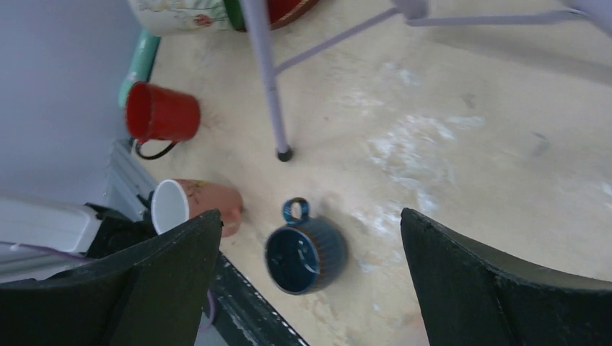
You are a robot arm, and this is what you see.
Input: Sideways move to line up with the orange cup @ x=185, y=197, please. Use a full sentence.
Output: Seen from the wrist camera, the orange cup @ x=185, y=197 is offset from the fingertips by 15.1 centimetres to the left.
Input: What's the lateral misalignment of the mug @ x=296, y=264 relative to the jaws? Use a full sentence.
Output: The left/right gap between the gripper fingers and the mug @ x=296, y=264 measures 1.7 centimetres to the left.
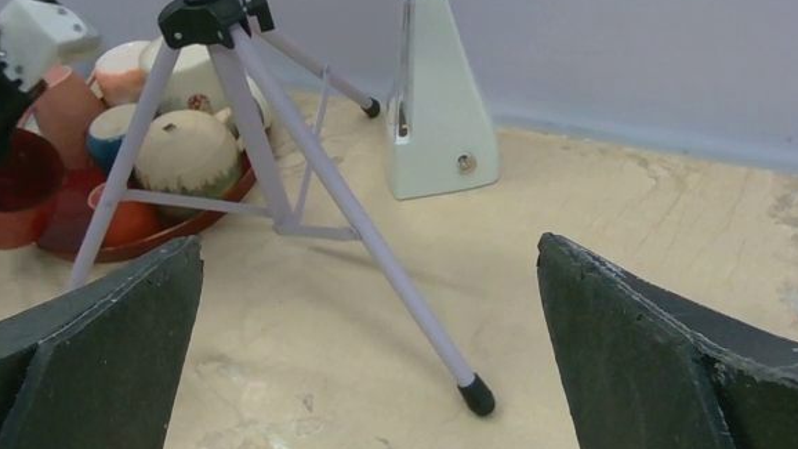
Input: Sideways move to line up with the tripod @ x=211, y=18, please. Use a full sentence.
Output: Seen from the wrist camera, the tripod @ x=211, y=18 is offset from the fingertips by 9.7 centimetres to the left.
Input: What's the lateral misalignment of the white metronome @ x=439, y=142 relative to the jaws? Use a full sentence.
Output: The left/right gap between the gripper fingers and the white metronome @ x=439, y=142 measures 6.5 centimetres to the right.
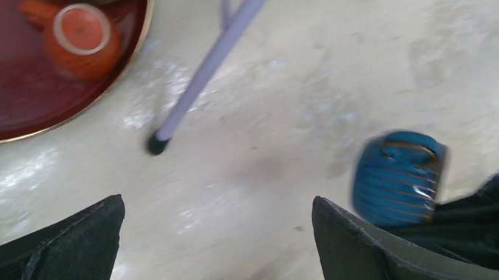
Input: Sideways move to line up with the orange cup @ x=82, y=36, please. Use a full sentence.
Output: Seen from the wrist camera, the orange cup @ x=82, y=36 is offset from the fingertips by 11.1 centimetres to the left.
